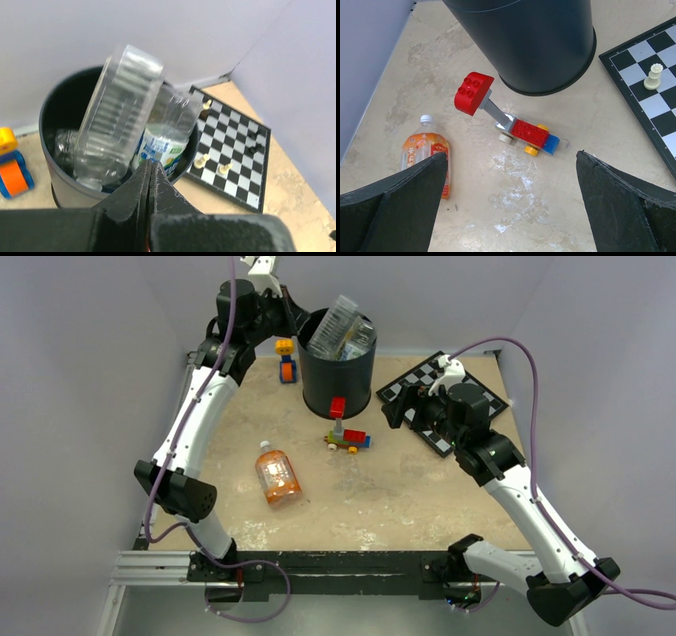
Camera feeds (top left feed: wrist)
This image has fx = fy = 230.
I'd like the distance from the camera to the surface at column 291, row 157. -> 78.9 cm.
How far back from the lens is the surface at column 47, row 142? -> 29.4 cm.
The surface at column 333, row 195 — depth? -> 71.6 cm.
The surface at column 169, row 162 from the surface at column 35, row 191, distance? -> 31.8 cm.
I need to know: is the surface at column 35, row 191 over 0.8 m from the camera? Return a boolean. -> False
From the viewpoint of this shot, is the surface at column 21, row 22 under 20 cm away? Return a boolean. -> False
